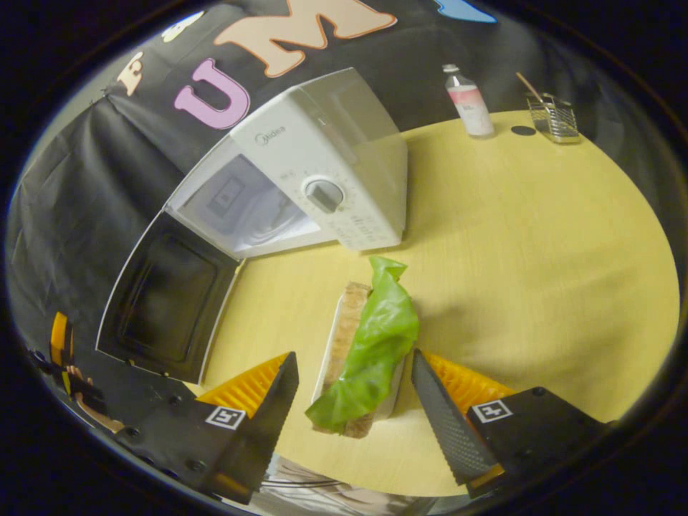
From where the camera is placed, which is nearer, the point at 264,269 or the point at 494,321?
the point at 494,321

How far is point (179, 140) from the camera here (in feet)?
1.981

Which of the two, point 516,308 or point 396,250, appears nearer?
point 516,308

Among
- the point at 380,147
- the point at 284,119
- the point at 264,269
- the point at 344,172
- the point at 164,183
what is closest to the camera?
the point at 284,119

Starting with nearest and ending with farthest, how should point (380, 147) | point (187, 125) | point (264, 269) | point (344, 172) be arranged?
point (344, 172), point (380, 147), point (264, 269), point (187, 125)

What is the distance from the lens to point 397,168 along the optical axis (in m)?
0.318

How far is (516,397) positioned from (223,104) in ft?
2.725

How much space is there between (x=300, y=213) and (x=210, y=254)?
0.803 feet

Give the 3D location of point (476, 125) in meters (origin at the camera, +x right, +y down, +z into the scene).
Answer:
(0.236, -0.273, 0.300)

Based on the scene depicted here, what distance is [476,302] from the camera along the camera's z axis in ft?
0.640

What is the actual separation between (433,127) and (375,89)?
167 millimetres

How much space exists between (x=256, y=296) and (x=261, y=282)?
3.5cm

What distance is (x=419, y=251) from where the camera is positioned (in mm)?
270

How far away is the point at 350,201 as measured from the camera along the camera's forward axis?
237 mm

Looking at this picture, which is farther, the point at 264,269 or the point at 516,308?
the point at 264,269

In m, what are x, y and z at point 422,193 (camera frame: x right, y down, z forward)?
(0.118, -0.111, 0.324)

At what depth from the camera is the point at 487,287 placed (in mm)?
196

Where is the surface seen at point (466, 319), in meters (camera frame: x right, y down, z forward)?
(0.117, 0.066, 0.192)

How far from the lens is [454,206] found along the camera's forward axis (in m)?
0.276

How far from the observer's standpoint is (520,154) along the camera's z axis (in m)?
0.253

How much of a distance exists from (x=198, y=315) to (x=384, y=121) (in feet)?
1.836

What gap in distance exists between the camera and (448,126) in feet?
1.303

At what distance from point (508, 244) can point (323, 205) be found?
207 mm
